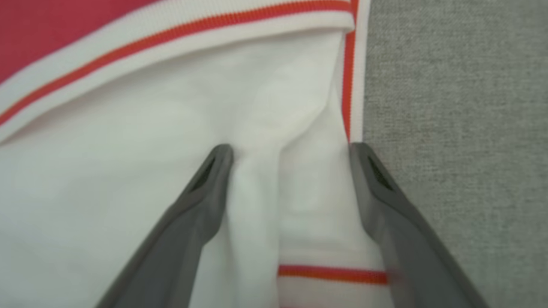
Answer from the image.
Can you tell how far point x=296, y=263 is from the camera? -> About 9.8 centimetres from the camera.
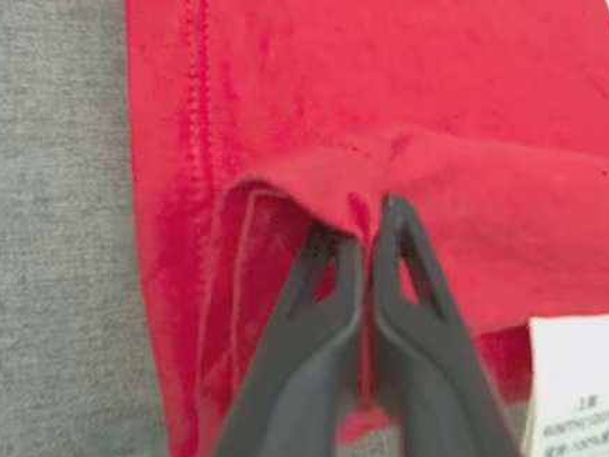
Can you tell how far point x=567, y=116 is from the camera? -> About 18.2 centimetres from the camera.
